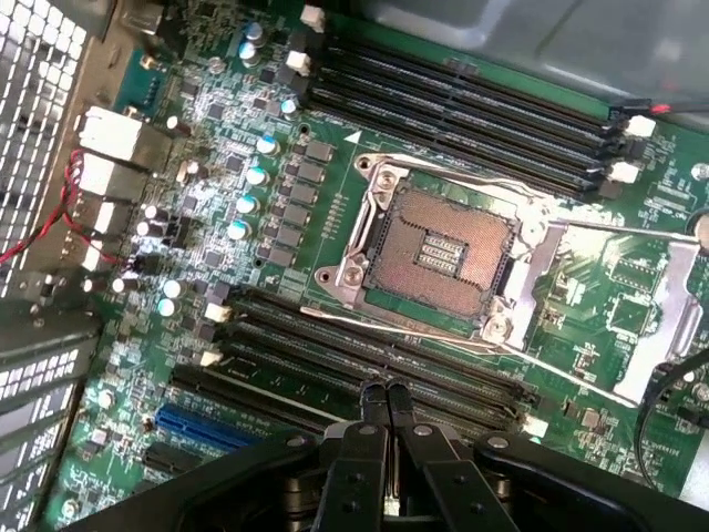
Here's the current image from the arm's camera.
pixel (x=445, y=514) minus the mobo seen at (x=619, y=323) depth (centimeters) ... -12.9
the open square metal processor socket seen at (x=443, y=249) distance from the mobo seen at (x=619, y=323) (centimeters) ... 8.8
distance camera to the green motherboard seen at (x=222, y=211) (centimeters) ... 20.9
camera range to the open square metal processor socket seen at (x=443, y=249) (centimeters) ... 20.3
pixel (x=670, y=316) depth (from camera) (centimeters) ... 14.2
